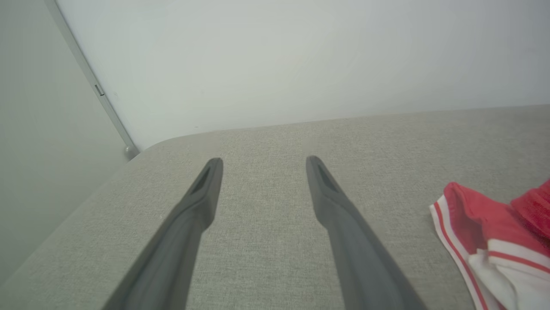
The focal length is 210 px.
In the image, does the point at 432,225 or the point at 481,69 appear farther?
the point at 481,69

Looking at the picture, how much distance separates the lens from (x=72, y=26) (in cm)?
58.0

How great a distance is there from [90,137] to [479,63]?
111.0cm

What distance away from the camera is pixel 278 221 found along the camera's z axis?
0.23 m

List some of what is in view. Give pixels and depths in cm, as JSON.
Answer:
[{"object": "pale wall", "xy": [300, 55], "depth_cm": 54.3}]

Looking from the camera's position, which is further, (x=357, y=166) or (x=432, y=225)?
(x=357, y=166)

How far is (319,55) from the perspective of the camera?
535 mm

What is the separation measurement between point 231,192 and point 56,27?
73.0 centimetres

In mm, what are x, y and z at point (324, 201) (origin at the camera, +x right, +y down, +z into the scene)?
(19, 20, 80)

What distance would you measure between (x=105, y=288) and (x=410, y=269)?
0.932ft

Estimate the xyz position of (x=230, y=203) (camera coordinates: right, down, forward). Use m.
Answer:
(-0.055, 0.069, 0.262)

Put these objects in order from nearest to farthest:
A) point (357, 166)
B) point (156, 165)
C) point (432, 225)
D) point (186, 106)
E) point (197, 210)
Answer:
point (197, 210) < point (432, 225) < point (357, 166) < point (156, 165) < point (186, 106)

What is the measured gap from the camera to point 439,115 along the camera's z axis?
378 mm

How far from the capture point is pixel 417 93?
0.55 meters

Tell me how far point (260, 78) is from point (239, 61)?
73mm

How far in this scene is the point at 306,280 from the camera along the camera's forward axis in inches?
6.92

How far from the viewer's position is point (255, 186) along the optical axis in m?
0.28

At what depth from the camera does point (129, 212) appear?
11.29 inches
